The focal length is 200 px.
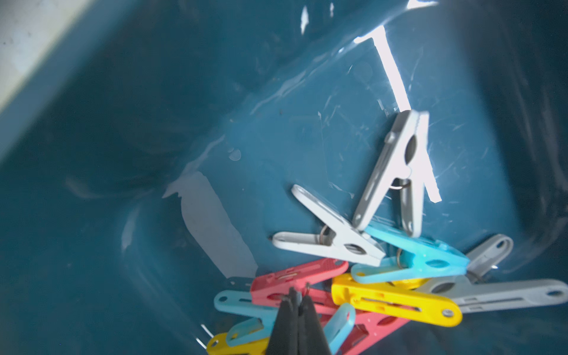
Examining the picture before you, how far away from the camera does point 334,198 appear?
0.105 metres

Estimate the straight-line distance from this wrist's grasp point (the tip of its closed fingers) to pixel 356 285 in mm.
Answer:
35

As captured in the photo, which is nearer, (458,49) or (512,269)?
(458,49)

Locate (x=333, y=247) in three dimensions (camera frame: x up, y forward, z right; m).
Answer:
(-0.030, 0.103, 0.022)

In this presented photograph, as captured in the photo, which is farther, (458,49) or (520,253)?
(520,253)

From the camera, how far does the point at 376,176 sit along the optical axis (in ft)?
0.323

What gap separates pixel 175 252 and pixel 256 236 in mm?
50

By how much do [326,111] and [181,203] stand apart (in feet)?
0.291

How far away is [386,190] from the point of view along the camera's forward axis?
3.80 inches

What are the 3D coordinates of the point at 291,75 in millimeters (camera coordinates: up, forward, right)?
(47, 90, 1)

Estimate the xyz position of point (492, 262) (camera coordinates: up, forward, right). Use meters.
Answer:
(-0.038, 0.107, 0.109)

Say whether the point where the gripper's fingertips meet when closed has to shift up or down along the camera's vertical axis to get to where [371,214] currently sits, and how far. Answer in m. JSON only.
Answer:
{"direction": "up", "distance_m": 0.038}

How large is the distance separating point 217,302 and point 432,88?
6.05 inches

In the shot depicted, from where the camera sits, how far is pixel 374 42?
87 mm

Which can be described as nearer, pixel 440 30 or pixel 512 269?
pixel 440 30

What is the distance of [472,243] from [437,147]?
0.183ft

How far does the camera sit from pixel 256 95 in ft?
0.299

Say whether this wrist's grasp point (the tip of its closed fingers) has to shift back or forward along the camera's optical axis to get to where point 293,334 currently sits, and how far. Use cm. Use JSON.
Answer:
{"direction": "back", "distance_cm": 2.6}

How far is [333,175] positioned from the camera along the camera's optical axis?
0.336 ft

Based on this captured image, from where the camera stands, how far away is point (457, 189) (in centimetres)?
10.2

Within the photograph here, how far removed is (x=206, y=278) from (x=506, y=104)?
0.174 metres

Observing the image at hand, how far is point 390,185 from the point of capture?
10.1cm

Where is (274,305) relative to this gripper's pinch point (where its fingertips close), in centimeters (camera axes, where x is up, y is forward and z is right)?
(-1.0, 1.4, -0.9)

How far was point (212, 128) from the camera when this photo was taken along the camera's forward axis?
0.308 ft

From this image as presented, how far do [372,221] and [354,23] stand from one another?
86mm
